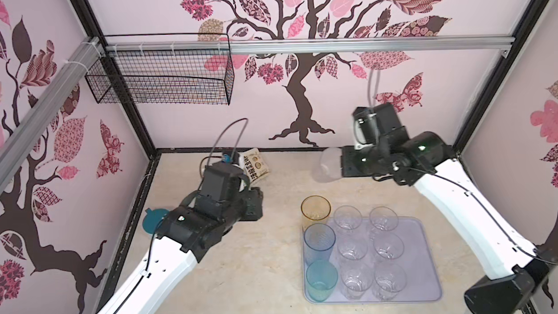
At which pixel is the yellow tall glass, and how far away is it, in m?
(315, 209), 0.908 m
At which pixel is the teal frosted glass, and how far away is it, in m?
(320, 276), 0.888 m
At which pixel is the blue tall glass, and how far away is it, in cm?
(317, 235), 90.4 cm
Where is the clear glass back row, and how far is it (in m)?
(389, 246), 0.965 m
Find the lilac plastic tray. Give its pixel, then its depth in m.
(367, 259), 0.949 m
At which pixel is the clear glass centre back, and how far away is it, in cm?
(390, 282), 89.3 cm
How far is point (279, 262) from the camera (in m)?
0.950
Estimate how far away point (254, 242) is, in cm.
99.2
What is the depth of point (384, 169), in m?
0.581
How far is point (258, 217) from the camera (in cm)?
66.3
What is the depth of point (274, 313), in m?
0.859
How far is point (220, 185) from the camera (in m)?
0.530
